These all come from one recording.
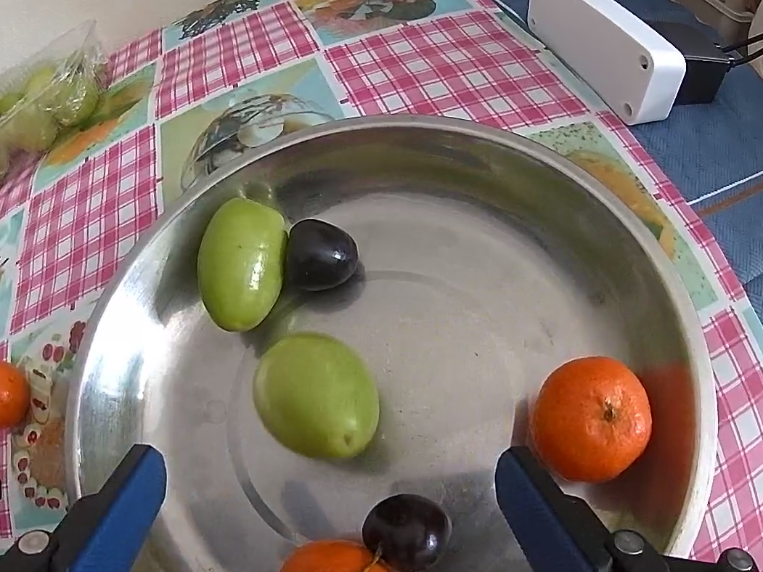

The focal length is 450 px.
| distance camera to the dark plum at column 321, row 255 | 16.8 cm |
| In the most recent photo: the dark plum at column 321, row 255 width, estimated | 2.9 cm |
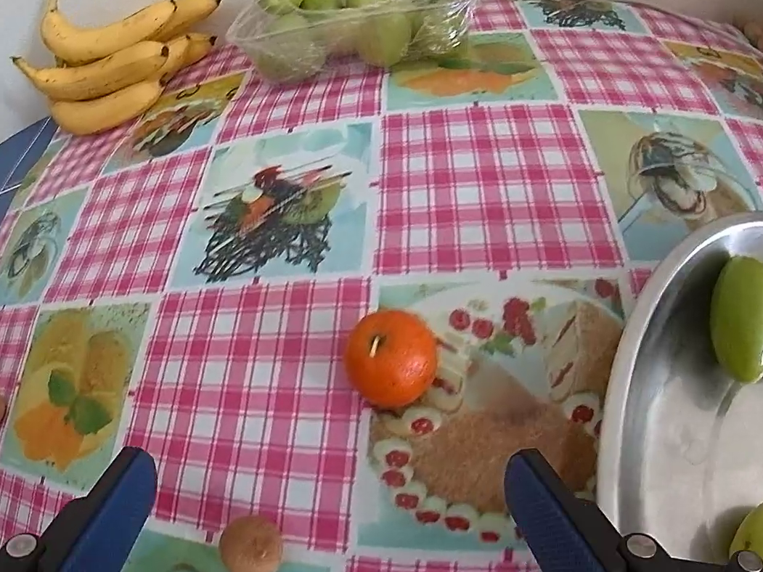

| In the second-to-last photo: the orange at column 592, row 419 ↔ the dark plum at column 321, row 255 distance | 11.1 cm |
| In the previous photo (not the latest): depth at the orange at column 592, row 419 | 10.7 cm |
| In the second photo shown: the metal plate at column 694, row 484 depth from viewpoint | 12.2 cm |
